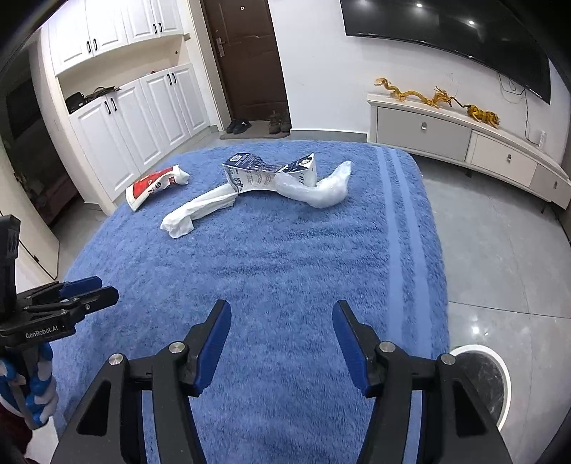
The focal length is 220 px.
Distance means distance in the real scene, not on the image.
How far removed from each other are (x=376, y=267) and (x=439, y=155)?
1.219 meters

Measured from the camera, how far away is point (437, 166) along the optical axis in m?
1.077

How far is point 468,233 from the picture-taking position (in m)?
0.728

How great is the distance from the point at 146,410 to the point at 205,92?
2.510 meters

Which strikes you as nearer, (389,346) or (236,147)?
(389,346)

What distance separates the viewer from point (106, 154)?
1134 millimetres

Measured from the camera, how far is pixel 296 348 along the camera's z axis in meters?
0.161

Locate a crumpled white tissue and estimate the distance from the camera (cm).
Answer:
[196, 211], 27.8 cm

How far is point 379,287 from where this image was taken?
18.1 centimetres

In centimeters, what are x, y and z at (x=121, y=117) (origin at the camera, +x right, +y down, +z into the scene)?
(-123.2, -100.9, 112.9)

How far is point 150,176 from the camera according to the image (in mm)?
356

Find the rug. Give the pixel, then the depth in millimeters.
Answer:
(286,268), 214 millimeters

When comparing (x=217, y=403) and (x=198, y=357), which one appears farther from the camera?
(x=217, y=403)

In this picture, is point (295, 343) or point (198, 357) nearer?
point (198, 357)

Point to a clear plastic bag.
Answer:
(321, 191)

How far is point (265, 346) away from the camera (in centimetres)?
16.6

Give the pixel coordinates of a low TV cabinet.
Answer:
(464, 143)

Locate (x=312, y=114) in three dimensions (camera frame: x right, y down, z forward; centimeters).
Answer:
(21.5, -94.6, 133.8)

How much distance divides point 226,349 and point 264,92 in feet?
7.519

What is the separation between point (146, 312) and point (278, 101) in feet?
7.232

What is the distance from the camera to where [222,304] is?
10.7 centimetres
